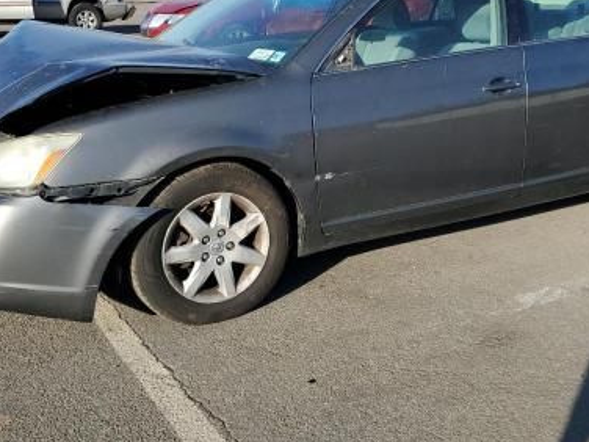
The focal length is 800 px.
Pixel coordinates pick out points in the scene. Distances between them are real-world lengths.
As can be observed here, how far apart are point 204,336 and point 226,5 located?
2.06 metres

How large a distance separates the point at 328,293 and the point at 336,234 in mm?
318

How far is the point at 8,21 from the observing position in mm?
18226

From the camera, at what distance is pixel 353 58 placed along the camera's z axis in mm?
3605

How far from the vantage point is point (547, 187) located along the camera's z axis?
4267 millimetres

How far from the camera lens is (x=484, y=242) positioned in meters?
4.44

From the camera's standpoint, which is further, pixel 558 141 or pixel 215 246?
pixel 558 141

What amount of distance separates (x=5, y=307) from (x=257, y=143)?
1186mm

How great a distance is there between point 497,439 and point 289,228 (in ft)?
4.36

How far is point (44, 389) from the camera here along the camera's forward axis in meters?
2.98

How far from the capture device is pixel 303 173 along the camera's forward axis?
3463mm

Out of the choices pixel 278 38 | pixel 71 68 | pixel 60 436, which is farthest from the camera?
pixel 278 38

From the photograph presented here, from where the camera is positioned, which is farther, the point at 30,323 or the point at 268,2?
the point at 268,2

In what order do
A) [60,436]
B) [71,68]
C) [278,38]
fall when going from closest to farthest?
[60,436] < [71,68] < [278,38]

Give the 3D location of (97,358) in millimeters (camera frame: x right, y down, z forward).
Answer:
(-775, 538, 3217)

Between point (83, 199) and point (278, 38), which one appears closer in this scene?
point (83, 199)

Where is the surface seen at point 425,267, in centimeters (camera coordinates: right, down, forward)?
(67, 24, 408)

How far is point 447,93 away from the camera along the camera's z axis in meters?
3.77

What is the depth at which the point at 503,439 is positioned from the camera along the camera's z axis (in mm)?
2643

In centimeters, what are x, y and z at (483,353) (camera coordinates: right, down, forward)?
(76, 53, 322)

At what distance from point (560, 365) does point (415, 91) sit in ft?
4.56

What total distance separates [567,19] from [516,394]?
236 cm

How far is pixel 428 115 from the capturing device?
372 centimetres
